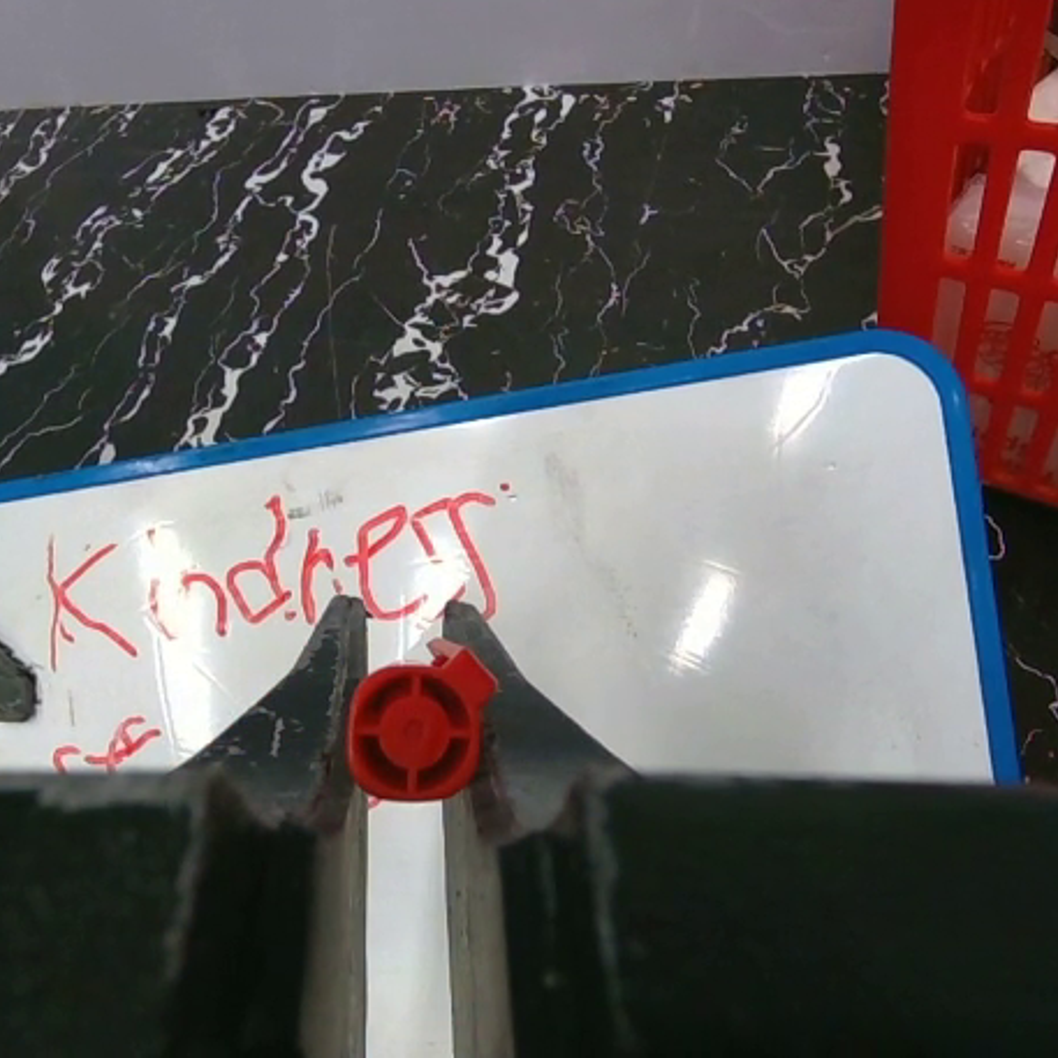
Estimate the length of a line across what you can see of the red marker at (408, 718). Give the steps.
Real size ≈ 1.4 cm
Edges: (350, 706), (481, 735)
Size in the image = √((481 - 350)² + (735 - 706)²) = 134 px
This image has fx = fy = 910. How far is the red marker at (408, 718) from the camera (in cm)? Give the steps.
Distance = focal length × real size / size in the image = 910 × 1.4 / 134 = 9.5 cm
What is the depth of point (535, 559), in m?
0.235
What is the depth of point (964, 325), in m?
0.287
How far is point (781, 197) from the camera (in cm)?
47.9
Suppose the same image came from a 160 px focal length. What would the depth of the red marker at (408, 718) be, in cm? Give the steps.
Distance = focal length × real size / size in the image = 160 × 1.4 / 134 = 1.7 cm
